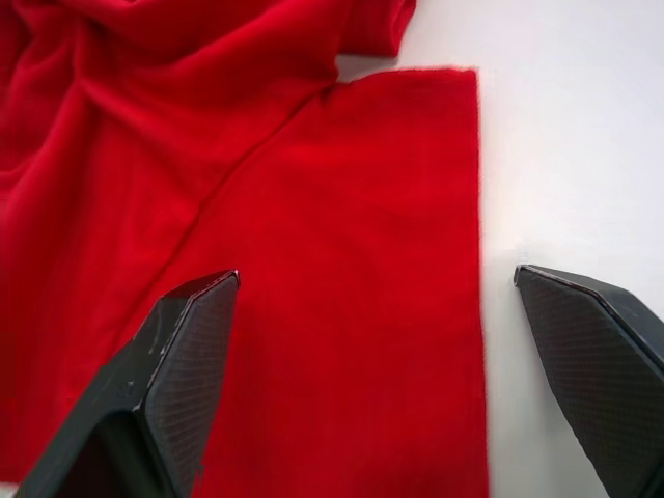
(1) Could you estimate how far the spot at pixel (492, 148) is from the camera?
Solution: About 0.112 m.
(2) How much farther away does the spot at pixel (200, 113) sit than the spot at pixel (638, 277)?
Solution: About 0.026 m.
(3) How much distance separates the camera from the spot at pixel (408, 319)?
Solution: About 0.099 m.
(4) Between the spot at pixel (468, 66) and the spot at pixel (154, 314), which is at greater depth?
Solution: The spot at pixel (468, 66).
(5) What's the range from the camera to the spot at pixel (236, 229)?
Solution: About 0.116 m.
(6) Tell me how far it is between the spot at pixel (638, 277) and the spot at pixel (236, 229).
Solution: About 0.104 m.
